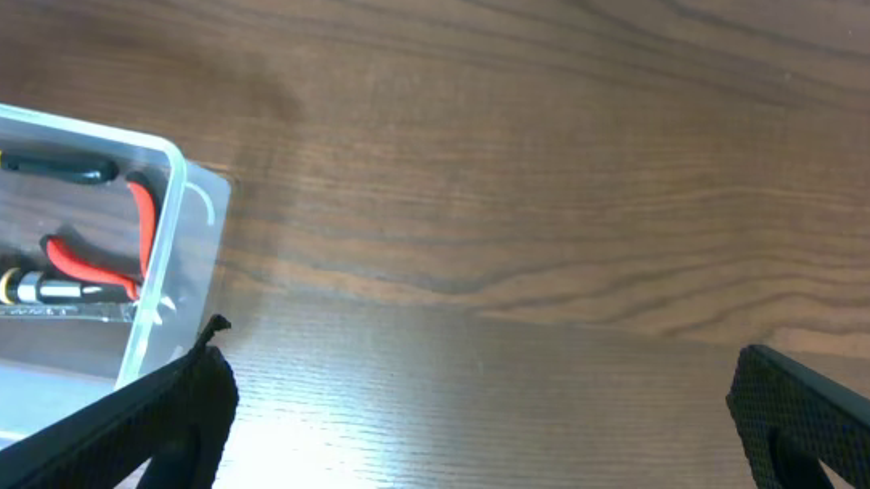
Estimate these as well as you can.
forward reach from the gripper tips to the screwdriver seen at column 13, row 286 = 22 centimetres.
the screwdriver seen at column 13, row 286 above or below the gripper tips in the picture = Above.
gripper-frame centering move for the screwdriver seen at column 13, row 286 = 32 centimetres left, then 13 centimetres down.
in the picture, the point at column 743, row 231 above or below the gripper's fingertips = Above.
